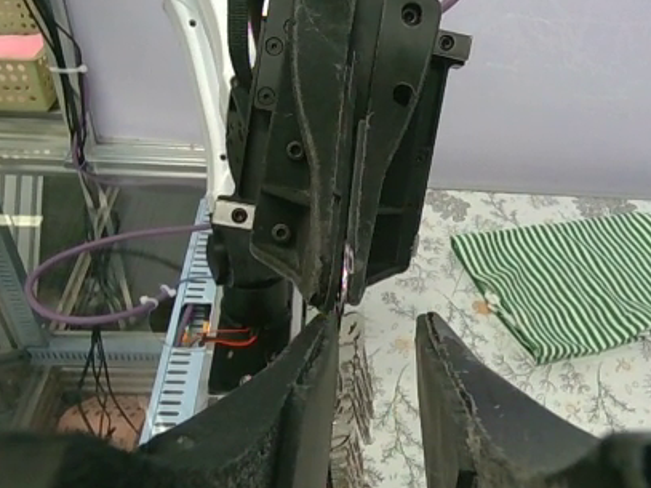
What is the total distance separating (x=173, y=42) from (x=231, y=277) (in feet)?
1.185

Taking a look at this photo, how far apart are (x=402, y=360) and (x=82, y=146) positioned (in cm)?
50.8

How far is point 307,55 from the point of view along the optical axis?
0.206 m

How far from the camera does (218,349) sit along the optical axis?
603mm

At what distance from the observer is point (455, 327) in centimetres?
64.4

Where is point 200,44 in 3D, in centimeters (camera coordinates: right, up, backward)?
(-9.7, 15.8, -50.4)

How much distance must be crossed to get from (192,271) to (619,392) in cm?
45.6

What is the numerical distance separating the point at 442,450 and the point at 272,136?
0.521 ft

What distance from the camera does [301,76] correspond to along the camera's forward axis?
7.98 inches

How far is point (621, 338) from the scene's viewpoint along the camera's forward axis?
62.8cm

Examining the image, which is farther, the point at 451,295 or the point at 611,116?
the point at 611,116

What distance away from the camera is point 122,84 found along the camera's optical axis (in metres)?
0.813

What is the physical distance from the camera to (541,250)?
0.727 metres

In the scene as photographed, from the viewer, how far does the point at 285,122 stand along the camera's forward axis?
22.6 cm

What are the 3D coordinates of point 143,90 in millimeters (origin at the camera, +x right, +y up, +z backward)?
(-230, 195, -817)

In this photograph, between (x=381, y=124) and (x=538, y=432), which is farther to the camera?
(x=381, y=124)

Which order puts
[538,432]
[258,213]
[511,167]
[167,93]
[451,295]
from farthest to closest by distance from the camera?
[511,167], [167,93], [451,295], [258,213], [538,432]

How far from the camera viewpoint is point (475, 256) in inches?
28.15

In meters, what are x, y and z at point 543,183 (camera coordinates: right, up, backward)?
(0.321, 0.090, -0.899)

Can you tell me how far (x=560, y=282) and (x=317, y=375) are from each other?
63.9 centimetres

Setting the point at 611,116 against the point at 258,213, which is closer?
the point at 258,213

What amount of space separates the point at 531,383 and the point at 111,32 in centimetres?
62.2

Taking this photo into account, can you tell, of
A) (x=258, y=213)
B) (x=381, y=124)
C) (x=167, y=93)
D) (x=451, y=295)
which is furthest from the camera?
(x=167, y=93)
